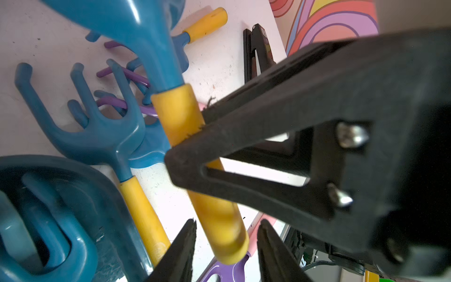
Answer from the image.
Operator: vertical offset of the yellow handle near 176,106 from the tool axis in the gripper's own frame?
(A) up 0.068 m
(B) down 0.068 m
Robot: A
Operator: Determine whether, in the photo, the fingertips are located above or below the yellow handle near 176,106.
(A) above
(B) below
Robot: B
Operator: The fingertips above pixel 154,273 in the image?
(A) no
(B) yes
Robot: B
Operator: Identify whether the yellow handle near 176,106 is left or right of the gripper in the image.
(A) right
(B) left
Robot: B
